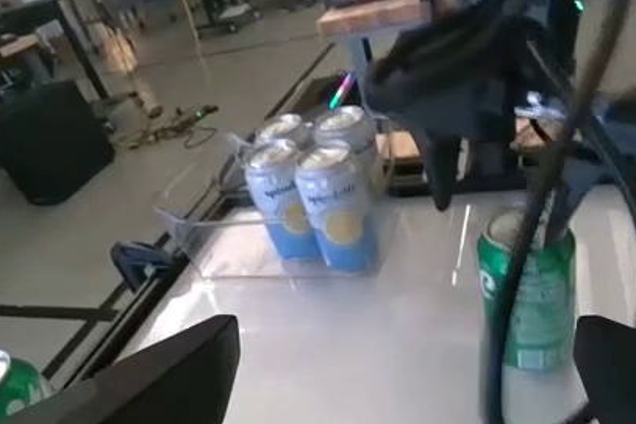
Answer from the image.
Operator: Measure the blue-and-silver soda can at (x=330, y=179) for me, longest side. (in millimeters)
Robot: 133 millimetres
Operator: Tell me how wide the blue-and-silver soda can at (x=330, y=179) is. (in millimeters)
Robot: 64 millimetres
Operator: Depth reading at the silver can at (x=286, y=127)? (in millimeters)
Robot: 568 millimetres
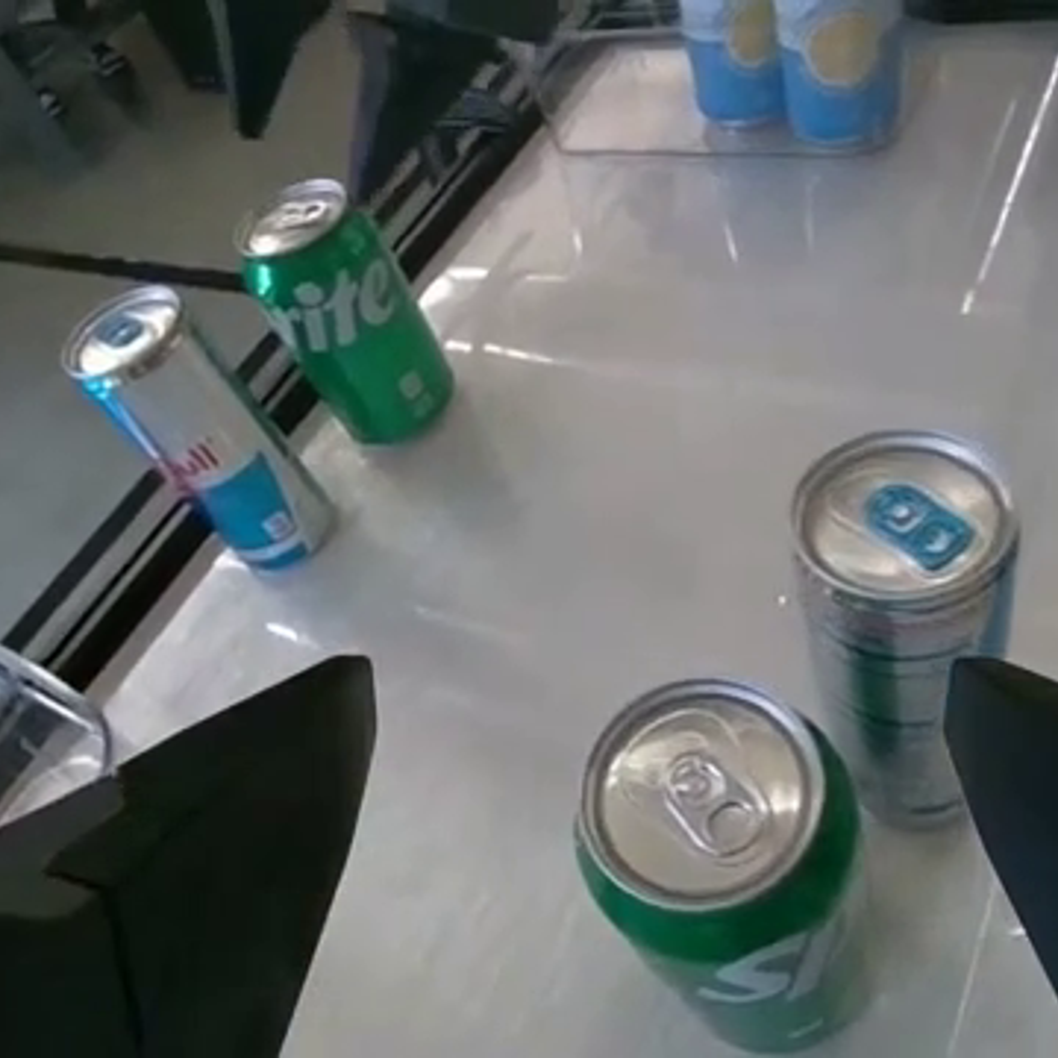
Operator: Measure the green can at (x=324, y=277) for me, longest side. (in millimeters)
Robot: 128 millimetres
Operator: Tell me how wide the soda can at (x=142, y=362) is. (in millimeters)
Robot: 50 millimetres
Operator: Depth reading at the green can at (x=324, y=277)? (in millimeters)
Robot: 421 millimetres
